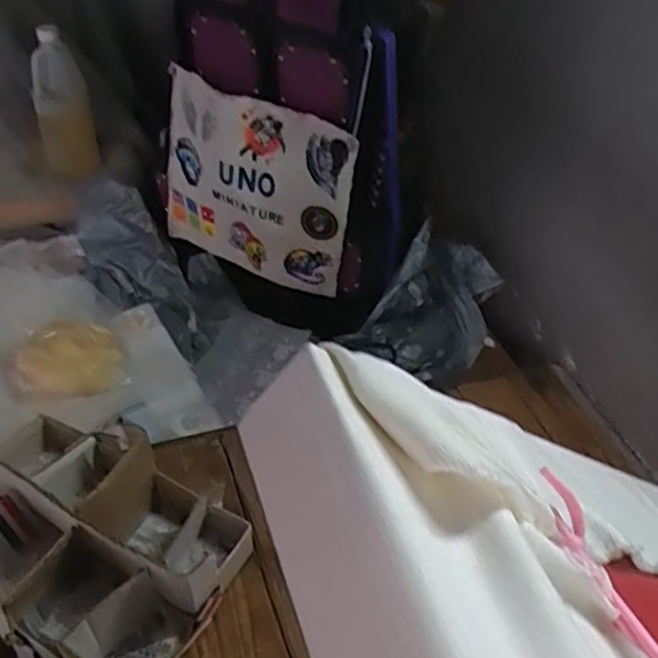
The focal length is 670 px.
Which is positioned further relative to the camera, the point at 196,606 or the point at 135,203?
the point at 135,203

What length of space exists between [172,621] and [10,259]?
0.698 meters

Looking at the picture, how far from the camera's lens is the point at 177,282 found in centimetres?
109.5

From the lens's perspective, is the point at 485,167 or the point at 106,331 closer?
the point at 106,331

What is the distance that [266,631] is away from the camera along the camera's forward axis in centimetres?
65.0

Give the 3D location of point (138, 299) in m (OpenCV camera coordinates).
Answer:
(-0.314, -0.047, 1.103)

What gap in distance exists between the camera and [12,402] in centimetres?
94.3

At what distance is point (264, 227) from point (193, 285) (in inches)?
8.13

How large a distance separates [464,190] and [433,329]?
24.4 cm

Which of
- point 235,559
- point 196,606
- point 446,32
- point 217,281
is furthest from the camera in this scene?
point 217,281

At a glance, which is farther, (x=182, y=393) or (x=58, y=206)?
(x=58, y=206)

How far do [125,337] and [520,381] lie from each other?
0.616 m

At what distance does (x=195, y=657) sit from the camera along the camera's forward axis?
62.0 cm

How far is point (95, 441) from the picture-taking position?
0.729m

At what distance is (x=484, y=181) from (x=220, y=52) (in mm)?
474

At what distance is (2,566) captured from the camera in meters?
0.676

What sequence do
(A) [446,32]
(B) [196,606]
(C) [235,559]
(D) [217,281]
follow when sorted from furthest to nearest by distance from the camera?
(D) [217,281] > (A) [446,32] > (C) [235,559] > (B) [196,606]

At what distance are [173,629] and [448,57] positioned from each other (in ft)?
2.748

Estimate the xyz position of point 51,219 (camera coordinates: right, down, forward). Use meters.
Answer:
(-0.459, -0.179, 1.120)

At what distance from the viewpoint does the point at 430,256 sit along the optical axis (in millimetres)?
1052

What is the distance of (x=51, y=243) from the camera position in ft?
3.734

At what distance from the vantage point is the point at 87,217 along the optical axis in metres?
1.078

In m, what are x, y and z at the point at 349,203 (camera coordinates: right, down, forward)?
(0.027, -0.159, 0.870)
